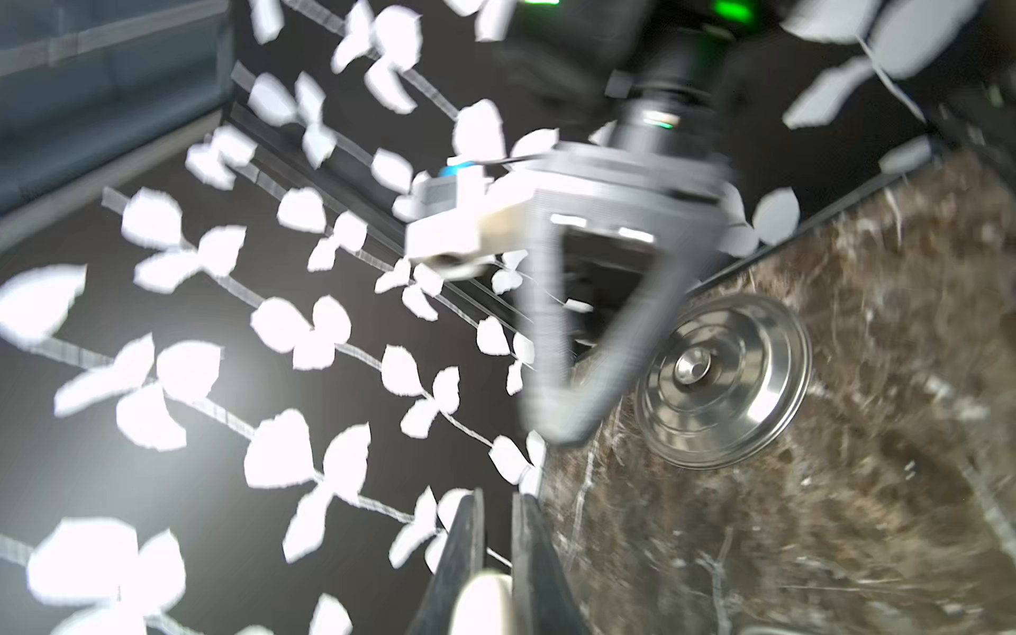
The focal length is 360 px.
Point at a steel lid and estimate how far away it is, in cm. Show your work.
Position in the image: (725, 382)
Edge pixels: (675, 464), (776, 301)
Size in pixels = sqrt((776 - 675)^2 + (464 - 301)^2) = 192 px
Physical size ≈ 25.3 cm
Distance = focal length * physical size / size in pixels = 360 * 25.3 / 192 = 47.4 cm
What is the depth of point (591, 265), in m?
0.13
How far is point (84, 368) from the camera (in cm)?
49.8
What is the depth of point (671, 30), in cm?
17.2
